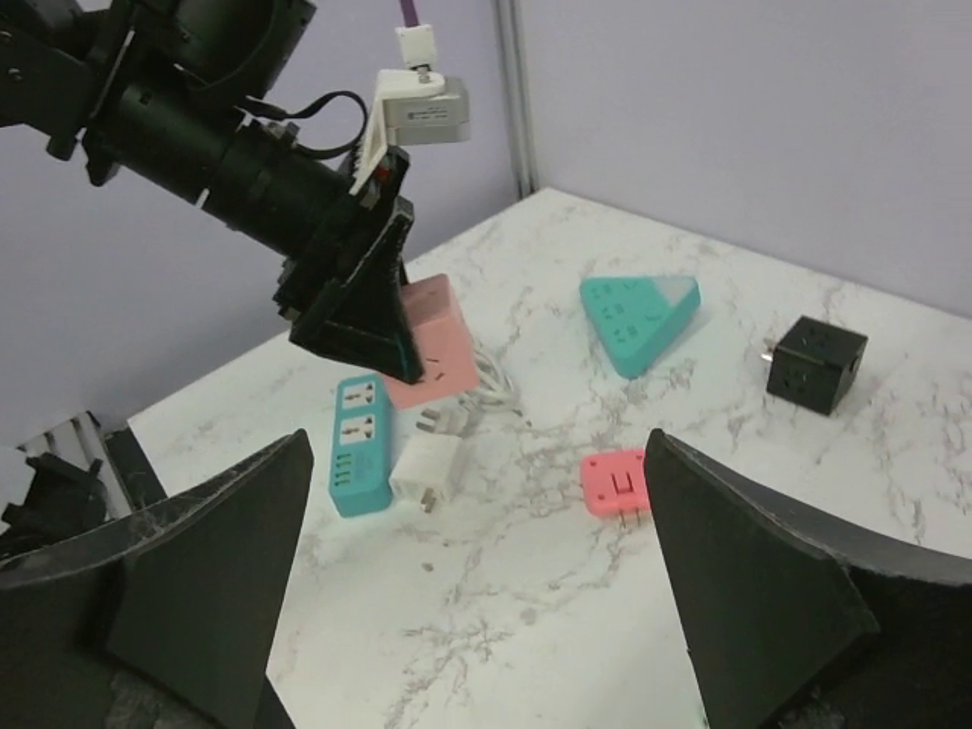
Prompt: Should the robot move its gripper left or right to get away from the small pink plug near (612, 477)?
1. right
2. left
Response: 2. left

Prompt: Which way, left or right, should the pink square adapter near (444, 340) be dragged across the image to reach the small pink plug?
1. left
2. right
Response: 2. right

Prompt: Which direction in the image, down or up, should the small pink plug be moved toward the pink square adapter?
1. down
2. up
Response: 2. up

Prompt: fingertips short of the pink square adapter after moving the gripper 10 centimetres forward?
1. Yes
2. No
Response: 1. Yes

